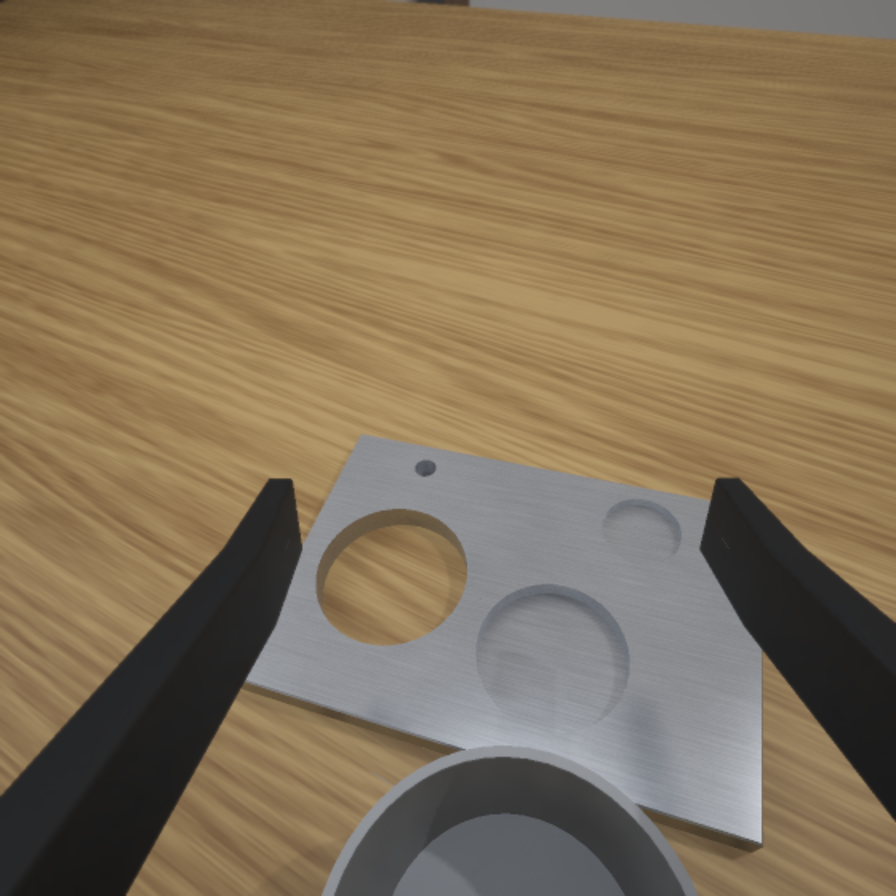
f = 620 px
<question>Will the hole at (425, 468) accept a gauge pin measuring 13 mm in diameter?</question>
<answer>No</answer>
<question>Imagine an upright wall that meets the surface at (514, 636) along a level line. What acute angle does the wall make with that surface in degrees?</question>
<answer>90°</answer>
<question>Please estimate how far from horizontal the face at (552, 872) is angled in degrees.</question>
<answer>0°</answer>
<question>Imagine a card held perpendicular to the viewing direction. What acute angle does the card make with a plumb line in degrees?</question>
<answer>49°</answer>
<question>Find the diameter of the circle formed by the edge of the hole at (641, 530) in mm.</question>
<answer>23 mm</answer>
